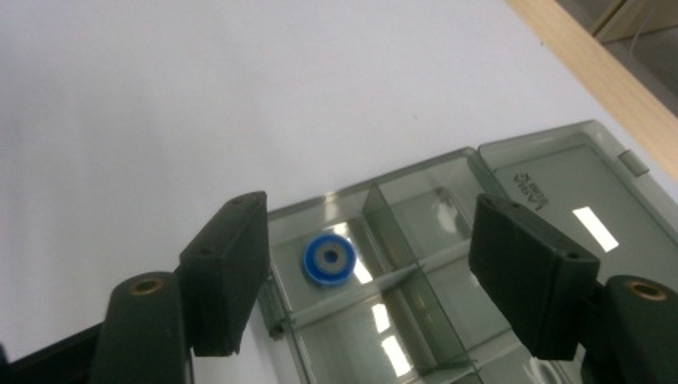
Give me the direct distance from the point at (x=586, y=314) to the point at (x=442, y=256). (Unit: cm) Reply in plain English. My estimate is 12.8 cm.
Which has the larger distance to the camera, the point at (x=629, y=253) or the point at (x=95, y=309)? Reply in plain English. The point at (x=629, y=253) is the more distant one.
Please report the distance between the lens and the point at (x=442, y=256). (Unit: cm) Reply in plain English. Roughly 19.5 cm.
